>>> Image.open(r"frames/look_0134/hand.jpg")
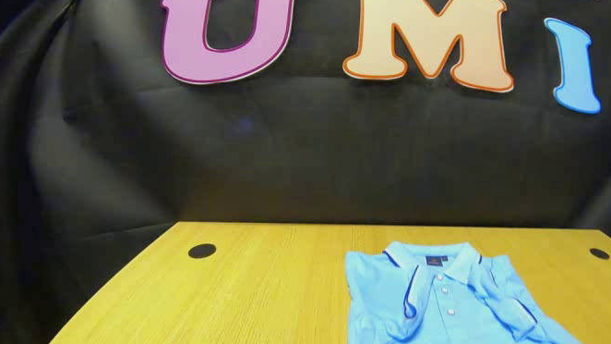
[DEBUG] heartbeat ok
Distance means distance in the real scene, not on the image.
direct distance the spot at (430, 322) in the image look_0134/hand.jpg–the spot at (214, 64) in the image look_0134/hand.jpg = 58.4 cm
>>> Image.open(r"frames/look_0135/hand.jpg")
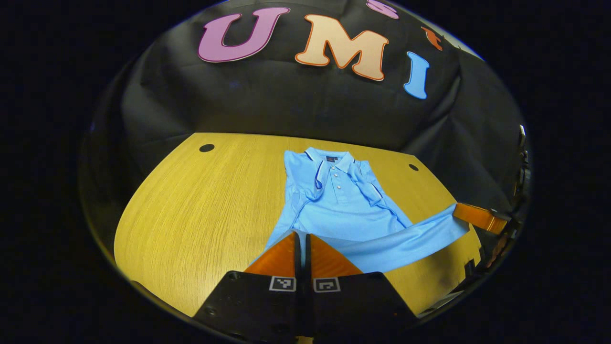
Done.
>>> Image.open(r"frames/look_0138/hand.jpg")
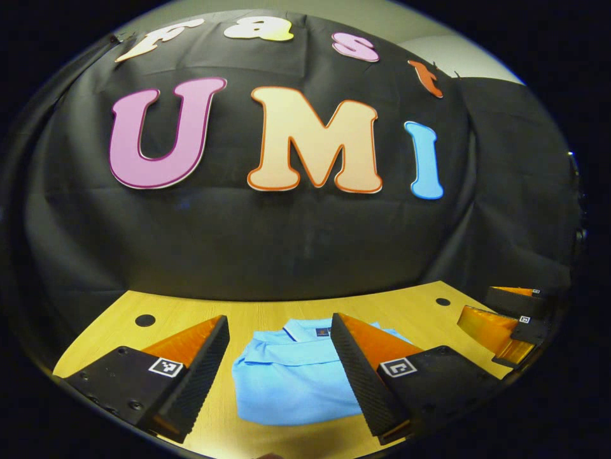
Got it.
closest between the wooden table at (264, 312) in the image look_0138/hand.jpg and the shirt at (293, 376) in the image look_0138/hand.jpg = The shirt
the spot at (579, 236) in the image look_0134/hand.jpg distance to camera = 45.3 cm
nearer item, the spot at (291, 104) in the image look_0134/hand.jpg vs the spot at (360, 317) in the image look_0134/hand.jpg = The spot at (360, 317) in the image look_0134/hand.jpg
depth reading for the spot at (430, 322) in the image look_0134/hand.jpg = 27.1 cm
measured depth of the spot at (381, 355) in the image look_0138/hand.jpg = 8.0 cm
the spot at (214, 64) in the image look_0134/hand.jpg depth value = 51.2 cm
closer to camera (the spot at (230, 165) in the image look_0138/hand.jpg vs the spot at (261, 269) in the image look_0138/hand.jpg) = The spot at (230, 165) in the image look_0138/hand.jpg
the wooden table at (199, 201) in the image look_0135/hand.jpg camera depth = 26.0 cm
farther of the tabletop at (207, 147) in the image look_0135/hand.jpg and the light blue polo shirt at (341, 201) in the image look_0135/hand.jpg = The tabletop
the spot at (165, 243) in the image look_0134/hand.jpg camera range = 51.9 cm
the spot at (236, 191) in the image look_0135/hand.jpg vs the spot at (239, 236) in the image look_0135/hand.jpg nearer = The spot at (239, 236) in the image look_0135/hand.jpg
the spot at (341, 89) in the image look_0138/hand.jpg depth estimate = 43.2 cm
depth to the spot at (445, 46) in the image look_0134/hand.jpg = 46.8 cm
